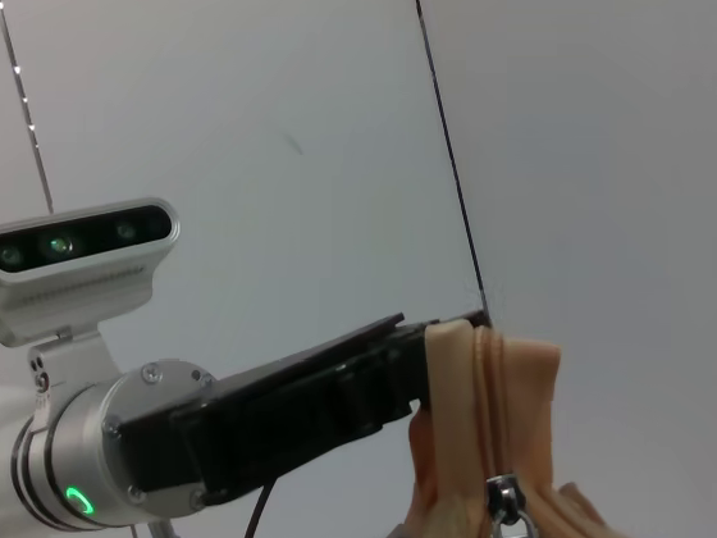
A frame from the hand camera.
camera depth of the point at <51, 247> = 29.3 centimetres
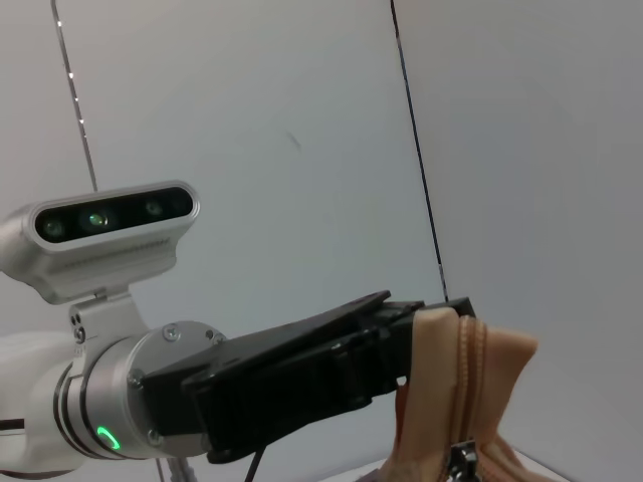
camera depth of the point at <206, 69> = 72.3 centimetres
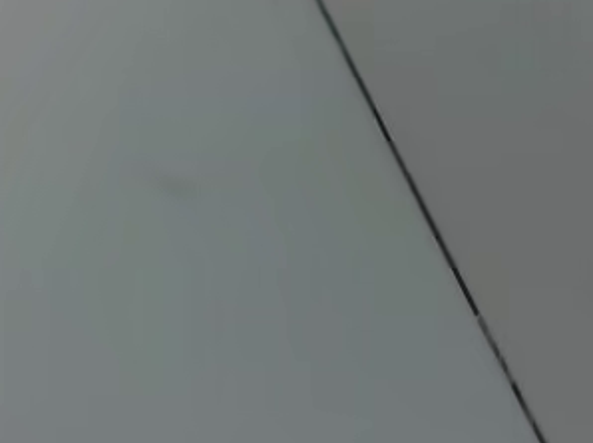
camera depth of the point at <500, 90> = 79.5 centimetres
